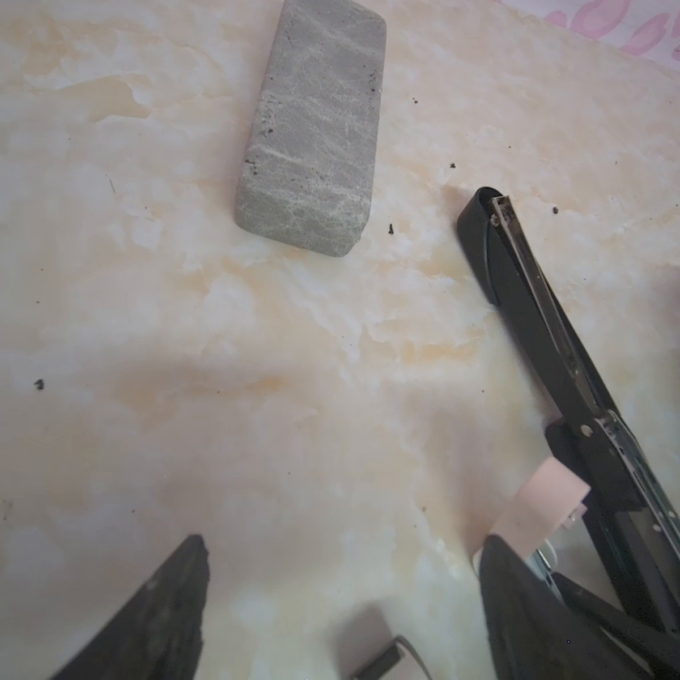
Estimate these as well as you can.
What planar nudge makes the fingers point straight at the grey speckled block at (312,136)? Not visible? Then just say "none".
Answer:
0.5 in left / 3.4 in up.
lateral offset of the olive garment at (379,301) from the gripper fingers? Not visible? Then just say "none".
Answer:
none
